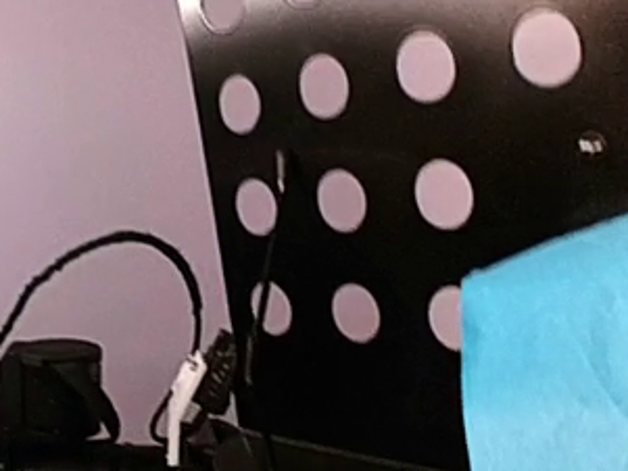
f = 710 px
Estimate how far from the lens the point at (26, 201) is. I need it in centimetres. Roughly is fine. approximately 70 centimetres
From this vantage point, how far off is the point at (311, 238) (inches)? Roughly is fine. approximately 11 inches
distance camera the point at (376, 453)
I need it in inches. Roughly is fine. approximately 11 inches
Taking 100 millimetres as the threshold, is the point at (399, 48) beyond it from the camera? yes
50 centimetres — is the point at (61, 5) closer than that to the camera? no
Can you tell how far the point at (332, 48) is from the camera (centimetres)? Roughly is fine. approximately 25 centimetres
